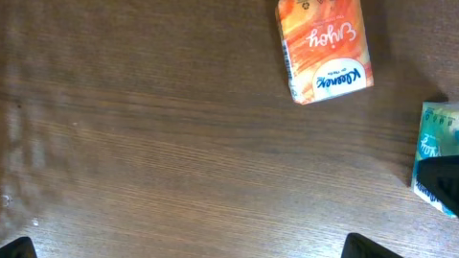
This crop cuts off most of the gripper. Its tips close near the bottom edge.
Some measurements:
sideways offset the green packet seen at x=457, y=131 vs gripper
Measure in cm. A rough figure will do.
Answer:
right 18
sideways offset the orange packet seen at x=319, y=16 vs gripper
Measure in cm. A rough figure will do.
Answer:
right 9
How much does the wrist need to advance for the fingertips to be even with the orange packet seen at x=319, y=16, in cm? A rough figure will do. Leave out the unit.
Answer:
16
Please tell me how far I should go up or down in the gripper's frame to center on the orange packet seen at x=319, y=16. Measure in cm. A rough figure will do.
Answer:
up 6
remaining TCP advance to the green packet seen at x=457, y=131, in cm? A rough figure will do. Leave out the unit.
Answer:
12
